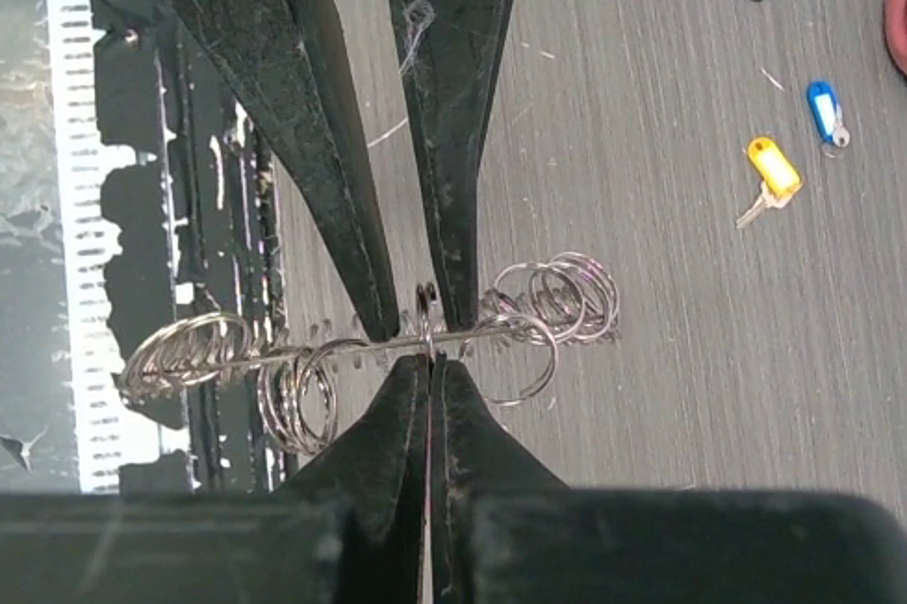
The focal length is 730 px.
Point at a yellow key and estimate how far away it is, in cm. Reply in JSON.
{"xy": [774, 167], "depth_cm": 53.2}
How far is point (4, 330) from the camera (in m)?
0.462
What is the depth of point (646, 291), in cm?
52.1
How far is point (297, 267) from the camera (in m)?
0.491
